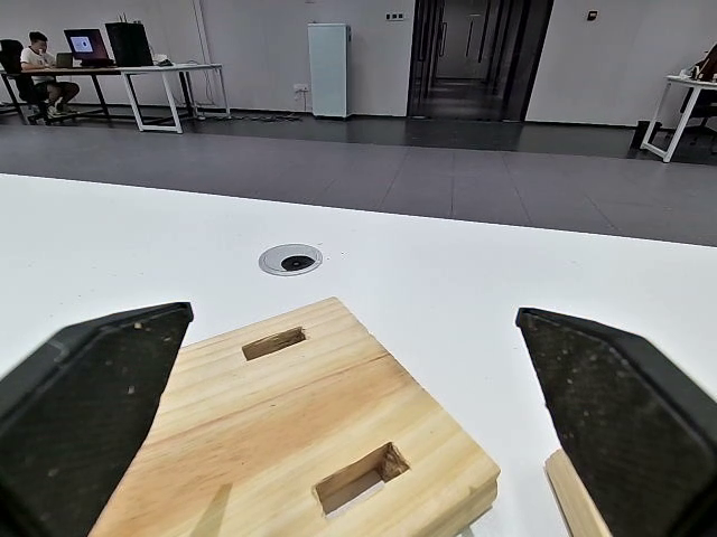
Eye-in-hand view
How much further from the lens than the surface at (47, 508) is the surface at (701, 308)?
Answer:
21.8 centimetres
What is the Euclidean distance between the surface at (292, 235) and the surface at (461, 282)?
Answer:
18.4 centimetres
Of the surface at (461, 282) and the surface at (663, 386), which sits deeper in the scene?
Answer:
the surface at (461, 282)
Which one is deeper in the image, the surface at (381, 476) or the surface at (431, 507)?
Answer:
the surface at (381, 476)
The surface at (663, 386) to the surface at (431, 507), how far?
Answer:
8.9 centimetres
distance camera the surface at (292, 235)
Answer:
36.9 centimetres
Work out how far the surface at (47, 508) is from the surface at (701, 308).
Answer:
39.3 centimetres
